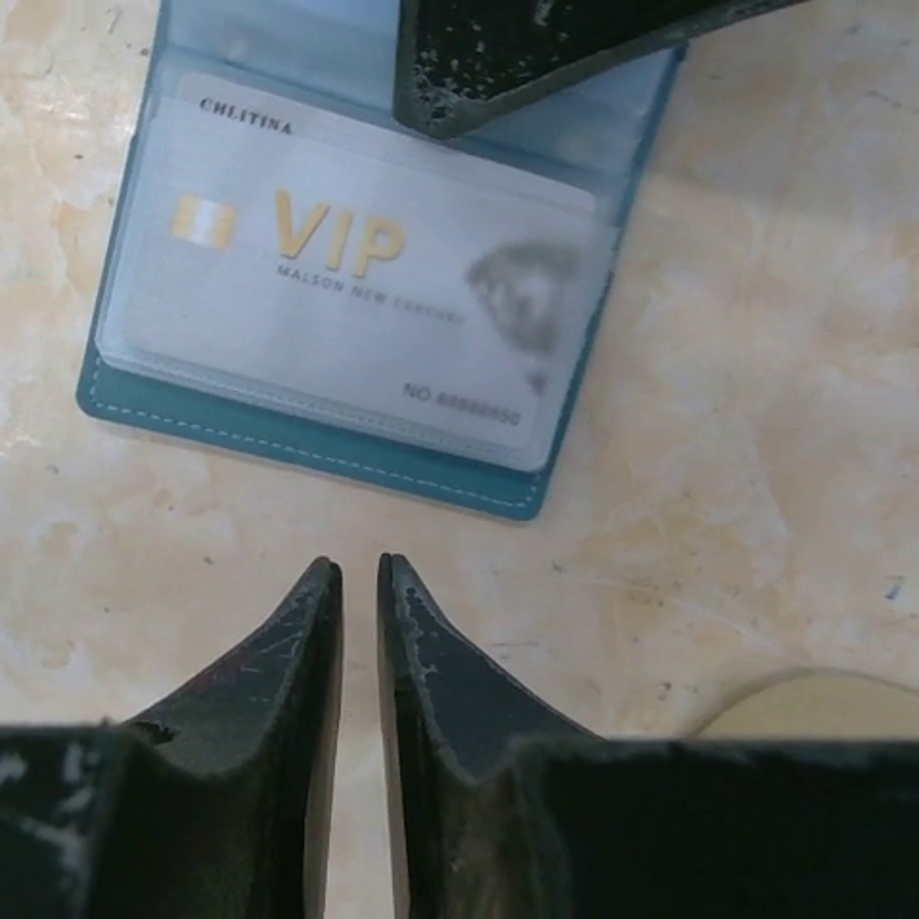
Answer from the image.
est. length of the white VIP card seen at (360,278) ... 9 centimetres
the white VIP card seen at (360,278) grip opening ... 6 centimetres
